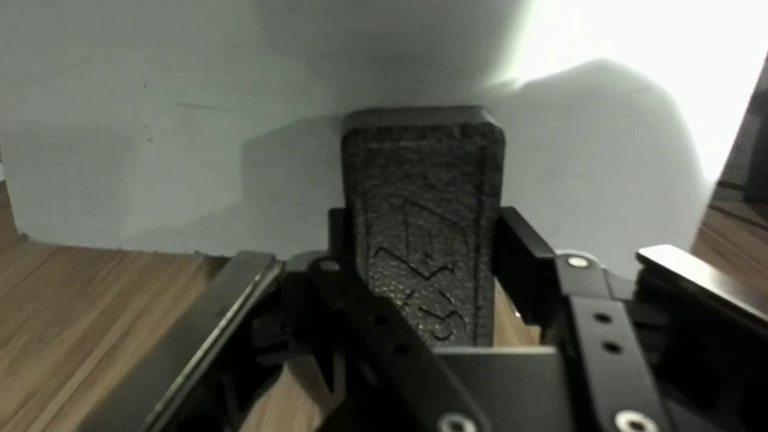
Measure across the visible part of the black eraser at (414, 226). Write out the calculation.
Actual span ~ 4.6 cm
Edges: (347, 228), (493, 225)
Span in the image = sqrt((493 - 347)**2 + (228 - 225)**2) = 146 px
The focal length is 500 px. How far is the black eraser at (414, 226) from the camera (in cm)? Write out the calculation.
Distance from the camera = focal length * actual span / span in the image = 500 * 4.6 / 146 = 15.8 cm
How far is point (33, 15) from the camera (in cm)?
19.5
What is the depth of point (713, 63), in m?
0.176
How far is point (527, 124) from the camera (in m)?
0.189
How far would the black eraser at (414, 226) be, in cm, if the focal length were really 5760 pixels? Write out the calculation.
Distance from the camera = focal length * actual span / span in the image = 5760 * 4.6 / 146 = 181.5 cm
